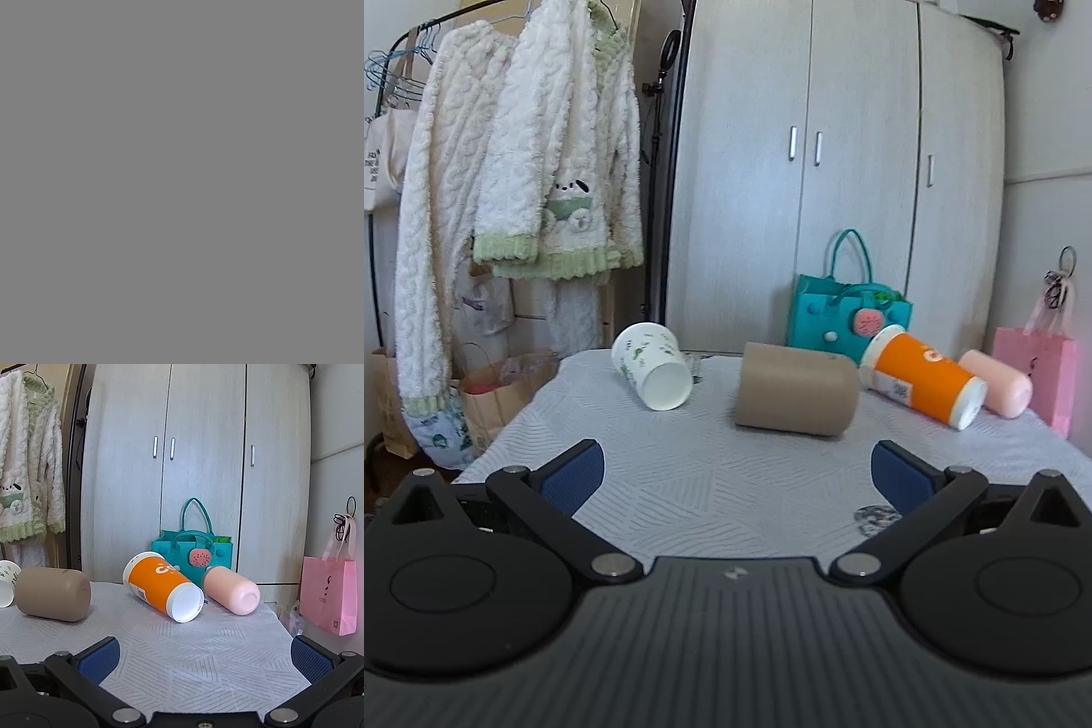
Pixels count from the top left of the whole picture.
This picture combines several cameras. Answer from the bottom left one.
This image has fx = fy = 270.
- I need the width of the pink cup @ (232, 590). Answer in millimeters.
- That'd be about 59 mm.
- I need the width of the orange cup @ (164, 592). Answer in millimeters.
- That'd be about 70 mm.
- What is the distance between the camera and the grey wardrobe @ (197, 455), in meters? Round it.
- Maybe 1.06 m.
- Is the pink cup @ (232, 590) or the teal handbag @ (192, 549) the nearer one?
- The pink cup is nearer.
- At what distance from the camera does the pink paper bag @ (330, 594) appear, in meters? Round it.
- I'd say 0.90 m.
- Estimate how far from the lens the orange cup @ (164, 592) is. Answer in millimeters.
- I'd say 386 mm.
